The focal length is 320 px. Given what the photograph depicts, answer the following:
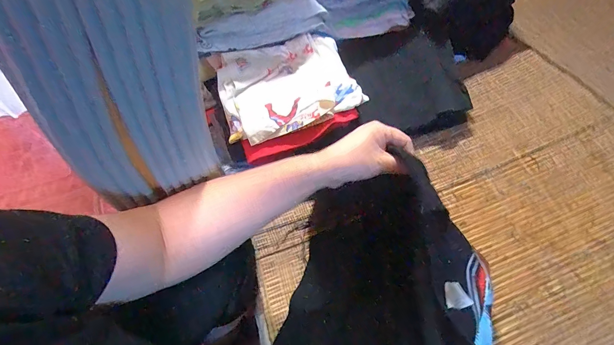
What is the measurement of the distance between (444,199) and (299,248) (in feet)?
0.913

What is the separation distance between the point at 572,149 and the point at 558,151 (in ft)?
0.084

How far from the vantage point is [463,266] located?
16.20 inches

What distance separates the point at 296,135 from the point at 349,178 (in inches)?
6.52

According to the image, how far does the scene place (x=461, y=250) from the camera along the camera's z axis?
1.382 ft

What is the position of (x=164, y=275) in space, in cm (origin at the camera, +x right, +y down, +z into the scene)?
(-15.1, 10.9, 34.1)

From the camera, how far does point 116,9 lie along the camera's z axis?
20.9cm

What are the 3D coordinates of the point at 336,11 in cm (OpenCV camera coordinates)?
(5.6, -30.7, 61.4)

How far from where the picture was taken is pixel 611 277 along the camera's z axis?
503 millimetres

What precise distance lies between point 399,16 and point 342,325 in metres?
0.590

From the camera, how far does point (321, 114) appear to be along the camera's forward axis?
50.3 cm

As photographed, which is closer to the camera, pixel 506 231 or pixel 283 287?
pixel 283 287

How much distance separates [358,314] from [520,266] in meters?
0.285

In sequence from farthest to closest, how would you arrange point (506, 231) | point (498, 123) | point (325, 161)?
point (498, 123), point (506, 231), point (325, 161)

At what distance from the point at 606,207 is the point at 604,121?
7.27 inches

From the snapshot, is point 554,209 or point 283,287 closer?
point 283,287

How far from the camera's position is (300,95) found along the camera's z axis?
51.0 cm

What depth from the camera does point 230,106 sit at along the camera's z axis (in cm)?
50.8

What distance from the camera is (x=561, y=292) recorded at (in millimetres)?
498

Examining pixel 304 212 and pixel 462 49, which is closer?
pixel 304 212

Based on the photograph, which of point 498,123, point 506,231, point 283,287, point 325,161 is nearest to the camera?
point 325,161

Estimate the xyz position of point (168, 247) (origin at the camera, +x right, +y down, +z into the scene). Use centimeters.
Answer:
(-14.6, 7.8, 33.7)

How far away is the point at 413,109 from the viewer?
2.099 feet
